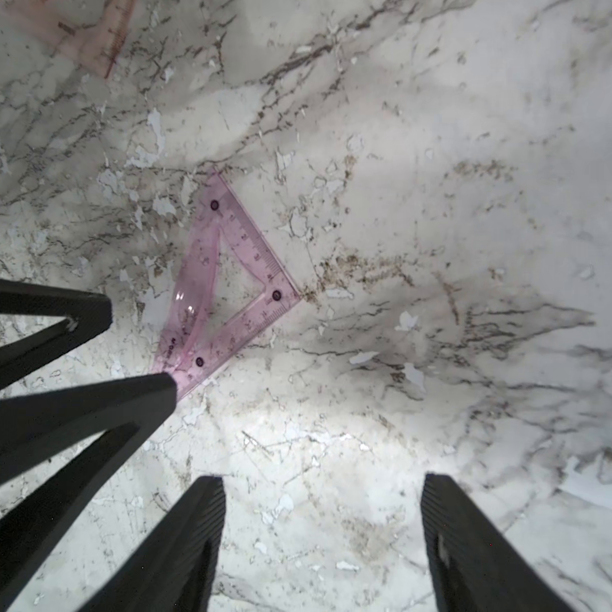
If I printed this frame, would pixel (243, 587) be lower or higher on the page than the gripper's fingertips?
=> Lower
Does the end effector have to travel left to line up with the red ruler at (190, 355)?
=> Yes
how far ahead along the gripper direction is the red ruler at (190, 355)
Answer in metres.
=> 0.072 m
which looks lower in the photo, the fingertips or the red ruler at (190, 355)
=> The fingertips
